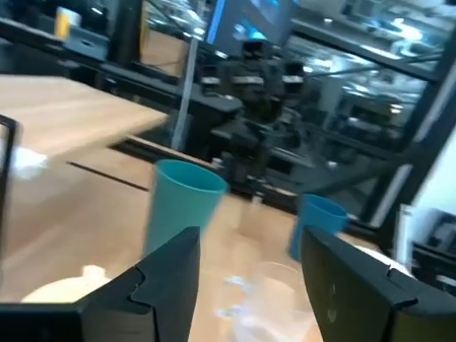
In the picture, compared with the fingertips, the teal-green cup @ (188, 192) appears higher.
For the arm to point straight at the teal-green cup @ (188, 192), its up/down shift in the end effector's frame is 0.070 metres down.
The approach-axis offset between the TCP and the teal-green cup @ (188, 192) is 0.230 metres.
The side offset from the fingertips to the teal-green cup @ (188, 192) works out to 0.044 metres left.
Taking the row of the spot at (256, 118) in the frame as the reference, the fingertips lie below it.
